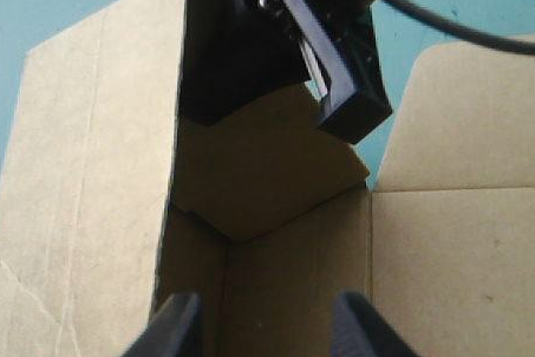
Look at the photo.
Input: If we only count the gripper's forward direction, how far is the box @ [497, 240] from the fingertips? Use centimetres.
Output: 19.5 centimetres along the approach axis.
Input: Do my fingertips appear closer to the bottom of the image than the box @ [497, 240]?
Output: Yes.
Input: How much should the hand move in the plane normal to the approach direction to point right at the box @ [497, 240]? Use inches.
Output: It's 5.1 inches right and 3.0 inches down in the gripper's frame.
